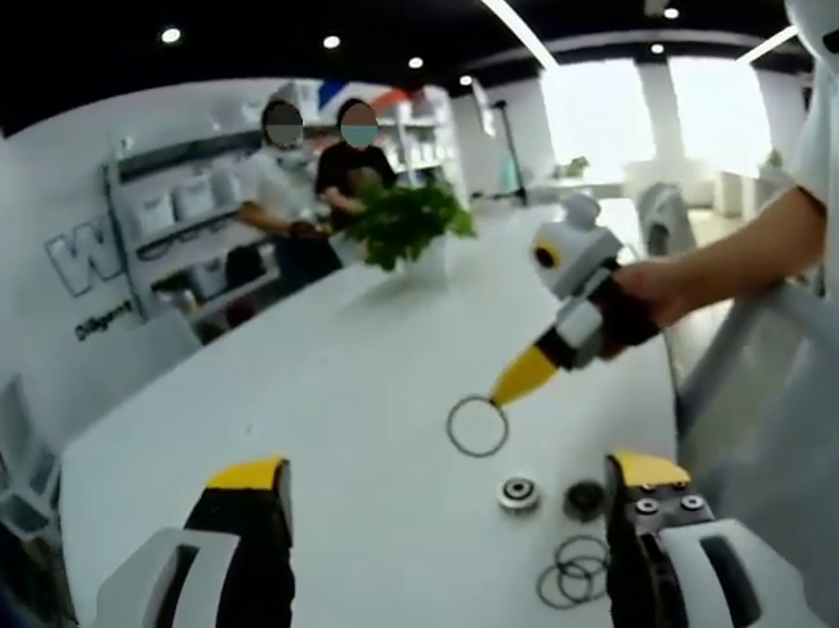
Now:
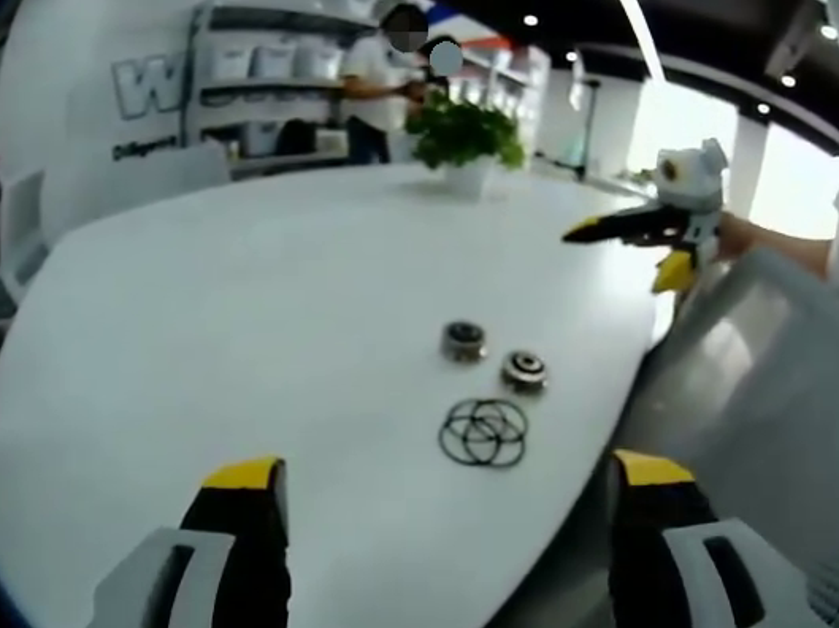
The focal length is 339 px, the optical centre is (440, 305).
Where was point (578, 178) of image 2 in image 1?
[521, 202]
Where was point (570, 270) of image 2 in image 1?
hidden
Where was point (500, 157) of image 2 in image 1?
[451, 232]
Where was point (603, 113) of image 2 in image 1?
[518, 125]
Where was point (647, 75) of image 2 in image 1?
[540, 67]
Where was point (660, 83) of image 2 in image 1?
[554, 69]
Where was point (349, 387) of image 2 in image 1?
[442, 584]
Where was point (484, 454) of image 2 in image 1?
[580, 592]
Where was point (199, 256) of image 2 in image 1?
[215, 469]
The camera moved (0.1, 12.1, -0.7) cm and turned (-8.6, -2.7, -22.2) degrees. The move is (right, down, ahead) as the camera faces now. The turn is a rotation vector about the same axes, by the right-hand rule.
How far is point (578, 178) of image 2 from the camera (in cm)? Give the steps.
In image 1: (521, 202)
Lens distortion: too large to triangulate
Estimated depth ≈ 199.2 cm
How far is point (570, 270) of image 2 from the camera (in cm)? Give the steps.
In image 1: hidden, so can't triangulate
Estimated depth ≈ 52.9 cm
